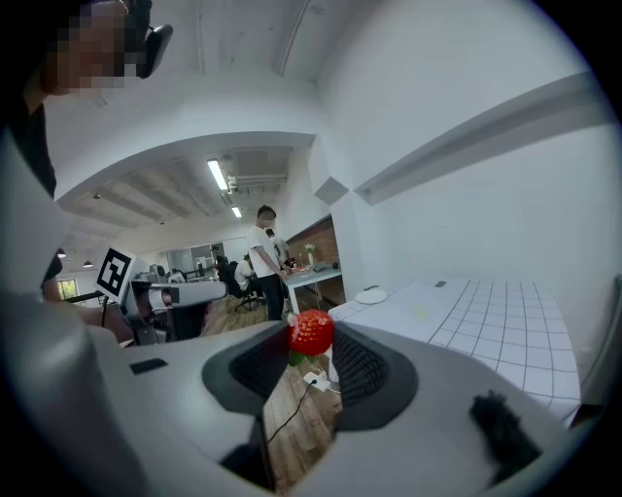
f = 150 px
the small red strawberry at pixel 312,333 depth (from camera) (m):
0.098
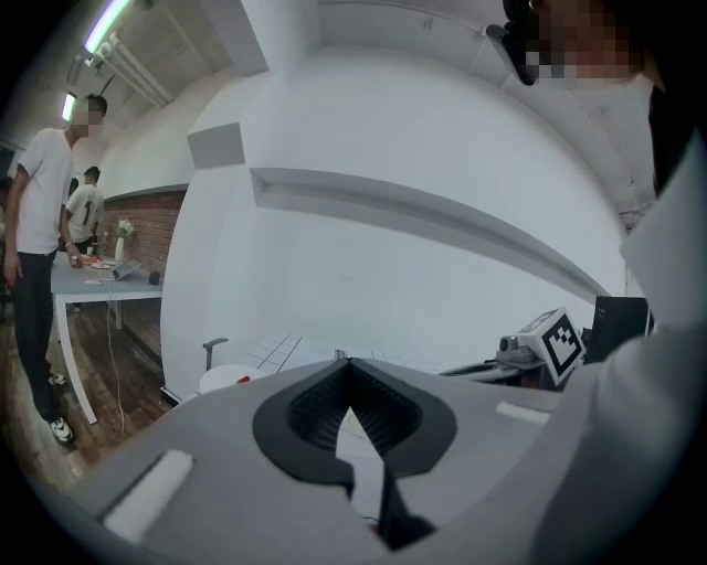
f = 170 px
the surface at 433,312 depth (from camera) (m):
0.796
